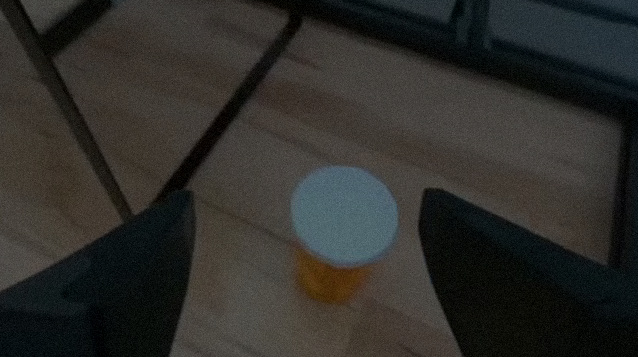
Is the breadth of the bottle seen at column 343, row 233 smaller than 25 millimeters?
no
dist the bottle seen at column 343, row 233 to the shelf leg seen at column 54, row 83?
That's roughly 124 millimeters.
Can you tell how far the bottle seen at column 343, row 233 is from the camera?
The bottle seen at column 343, row 233 sits about 193 millimeters away.
